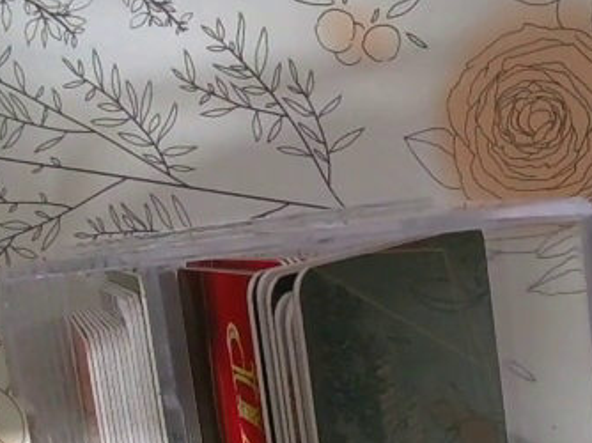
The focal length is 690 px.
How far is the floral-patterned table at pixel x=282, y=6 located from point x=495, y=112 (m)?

0.052

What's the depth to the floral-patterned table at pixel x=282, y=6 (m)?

0.156

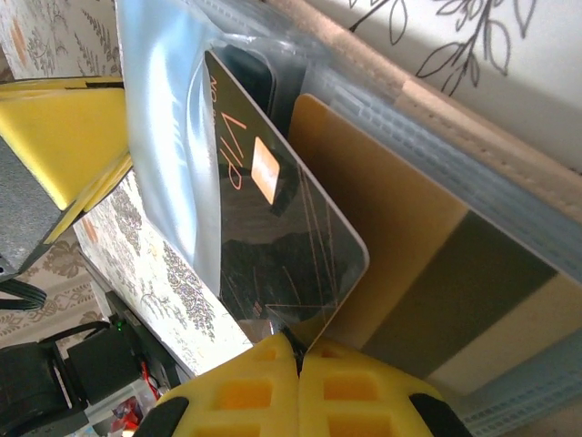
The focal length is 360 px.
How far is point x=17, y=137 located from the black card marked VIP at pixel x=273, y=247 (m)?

0.082

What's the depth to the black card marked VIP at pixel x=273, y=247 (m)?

0.078

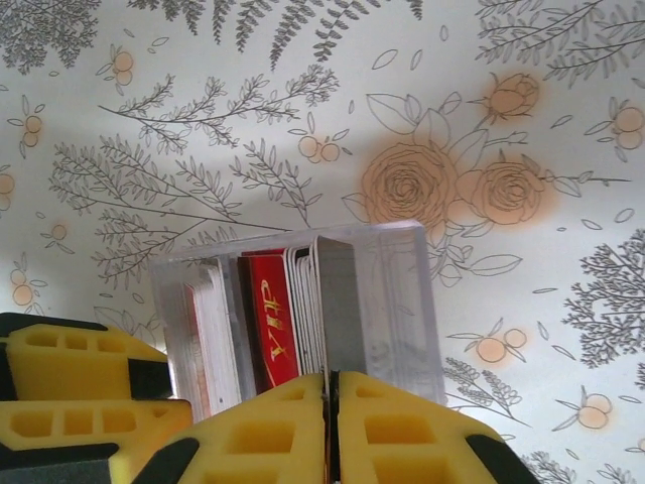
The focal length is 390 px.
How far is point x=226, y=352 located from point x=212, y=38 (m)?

0.145

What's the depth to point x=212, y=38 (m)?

0.185

